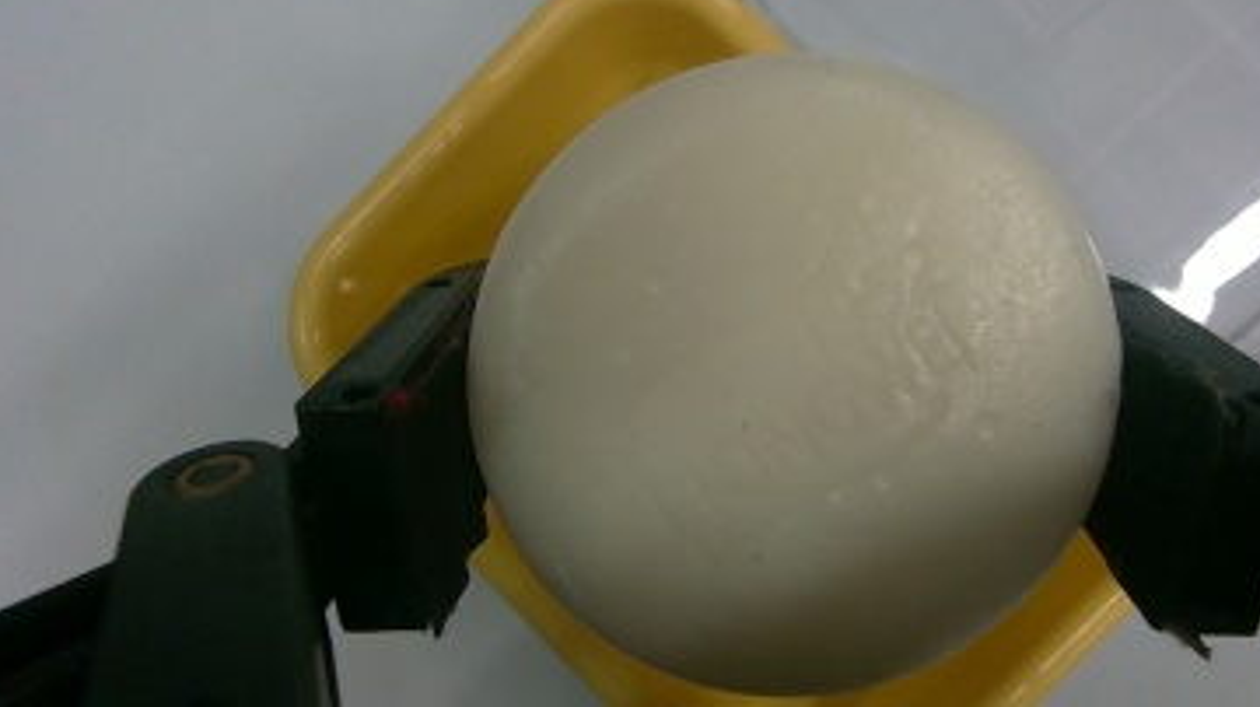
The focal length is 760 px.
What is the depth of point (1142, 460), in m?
0.075
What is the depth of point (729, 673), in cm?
7.0
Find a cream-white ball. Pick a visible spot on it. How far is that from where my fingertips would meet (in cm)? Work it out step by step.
Where the fingertips would meet: at (765, 337), depth ≈ 11.4 cm
Cream-white ball: at (799, 355), depth ≈ 6.8 cm
Forward = object depth - fingertip depth = 6.8 - 11.4 = -4.6 cm
Right of the fingertips ≈ -0.1 cm
Down from the fingertips ≈ -0.1 cm
Straight-line distance = √(forward² + right² + down²) = √((-4.6)² + (-0.1)² + (-0.1)²) = 4.6 cm
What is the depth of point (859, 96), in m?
0.072
